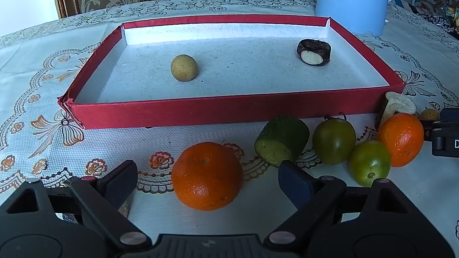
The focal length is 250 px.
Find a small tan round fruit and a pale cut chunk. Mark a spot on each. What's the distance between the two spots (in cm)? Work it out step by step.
Small tan round fruit: pixel (183, 67), depth ≈ 25.3 cm
Pale cut chunk: pixel (395, 107), depth ≈ 17.7 cm
Offset across the image ≈ 19.1 cm
Depth offset = 25.3 - 17.7 = 7.6 cm
Straight-line distance = √(offset across the image² + depth offset²) = √(19.1² + 7.6²) = 20.6 cm
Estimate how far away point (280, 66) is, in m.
0.285
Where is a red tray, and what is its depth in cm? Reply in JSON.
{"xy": [211, 111], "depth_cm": 19.9}
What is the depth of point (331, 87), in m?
0.252
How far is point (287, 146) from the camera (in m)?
0.159
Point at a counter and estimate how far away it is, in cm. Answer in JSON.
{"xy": [25, 149], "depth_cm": 19.1}
